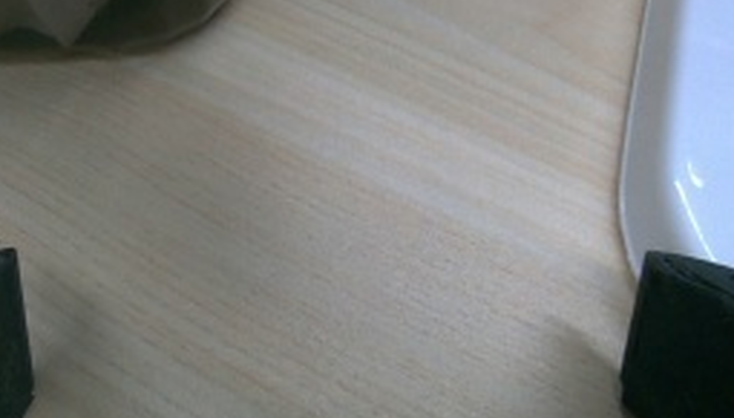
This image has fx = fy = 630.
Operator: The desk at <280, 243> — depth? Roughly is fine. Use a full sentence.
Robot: The distance between the lens and the desk at <280, 243> is 4 inches.
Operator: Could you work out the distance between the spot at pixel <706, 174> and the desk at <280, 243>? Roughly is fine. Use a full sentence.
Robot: The actual distance between the spot at pixel <706, 174> and the desk at <280, 243> is close to 3 inches.
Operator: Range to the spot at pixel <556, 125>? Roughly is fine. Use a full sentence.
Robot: In camera coordinates, the spot at pixel <556, 125> has a depth of 5 inches.
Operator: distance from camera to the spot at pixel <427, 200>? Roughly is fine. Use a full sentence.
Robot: The distance from the camera to the spot at pixel <427, 200> is 5 inches.
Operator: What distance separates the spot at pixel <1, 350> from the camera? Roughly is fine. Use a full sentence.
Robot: The camera is separated from the spot at pixel <1, 350> by 3 inches.
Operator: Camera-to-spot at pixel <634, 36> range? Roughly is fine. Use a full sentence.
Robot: Relative to the camera, the spot at pixel <634, 36> sits at a depth of 6 inches.
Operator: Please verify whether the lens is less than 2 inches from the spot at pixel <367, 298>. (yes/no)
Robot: no
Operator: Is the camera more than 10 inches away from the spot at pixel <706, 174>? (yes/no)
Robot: no
